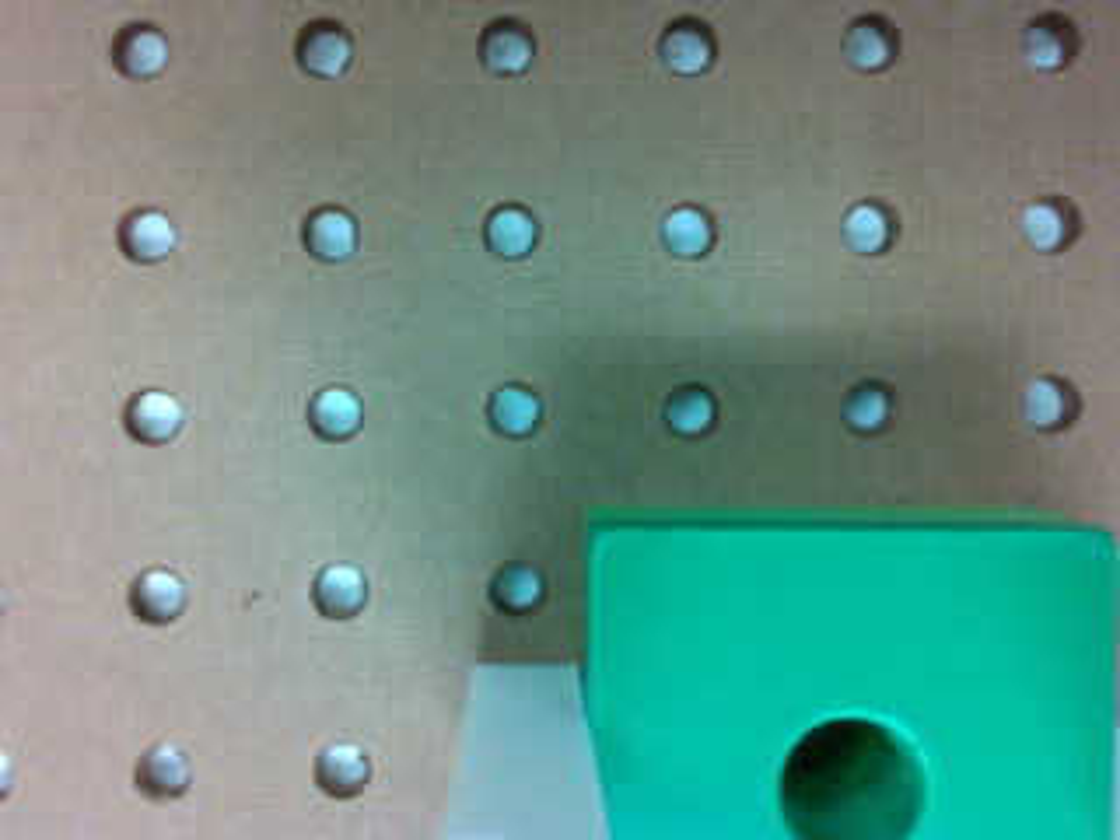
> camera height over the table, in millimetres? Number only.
152
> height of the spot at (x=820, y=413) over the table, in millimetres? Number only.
0
